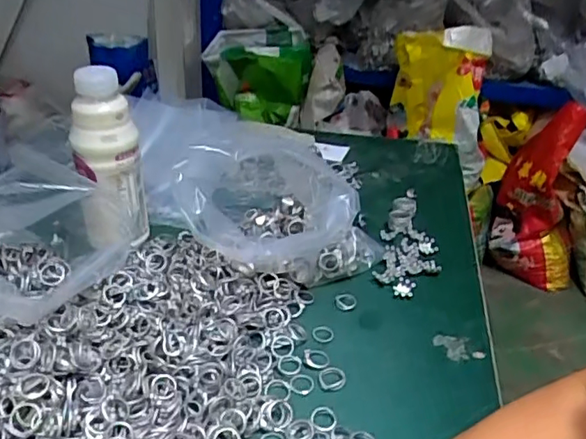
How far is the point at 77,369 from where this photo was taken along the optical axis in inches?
17.07

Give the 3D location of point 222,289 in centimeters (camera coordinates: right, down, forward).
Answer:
(-6.6, 6.5, 52.4)

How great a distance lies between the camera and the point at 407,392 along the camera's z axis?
47.8 centimetres

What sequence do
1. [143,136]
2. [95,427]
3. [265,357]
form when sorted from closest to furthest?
[95,427] < [265,357] < [143,136]

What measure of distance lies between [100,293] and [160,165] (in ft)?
1.133

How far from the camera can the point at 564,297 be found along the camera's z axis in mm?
1782

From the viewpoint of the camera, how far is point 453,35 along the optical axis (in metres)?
1.580

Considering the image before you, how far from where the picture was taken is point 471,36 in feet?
5.170

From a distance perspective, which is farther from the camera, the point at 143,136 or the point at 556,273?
the point at 556,273

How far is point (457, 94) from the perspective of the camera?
1641 mm

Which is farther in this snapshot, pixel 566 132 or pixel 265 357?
pixel 566 132

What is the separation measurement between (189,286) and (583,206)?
158.2 centimetres

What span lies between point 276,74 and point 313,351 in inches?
56.97

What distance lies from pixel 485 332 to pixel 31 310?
0.401m

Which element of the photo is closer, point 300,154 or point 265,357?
point 265,357

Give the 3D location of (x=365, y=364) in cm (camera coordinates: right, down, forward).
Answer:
(6.4, 12.8, 49.3)

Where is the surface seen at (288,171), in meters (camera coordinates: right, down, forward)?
(-0.007, -0.068, 0.795)

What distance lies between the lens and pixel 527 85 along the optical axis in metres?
1.777

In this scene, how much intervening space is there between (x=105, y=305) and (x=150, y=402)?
103 millimetres

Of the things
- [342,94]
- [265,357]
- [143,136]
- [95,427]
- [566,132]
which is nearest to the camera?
[95,427]

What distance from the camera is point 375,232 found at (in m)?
0.675

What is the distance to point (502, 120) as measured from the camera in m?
1.832

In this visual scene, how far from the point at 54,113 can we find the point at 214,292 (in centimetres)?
49.9
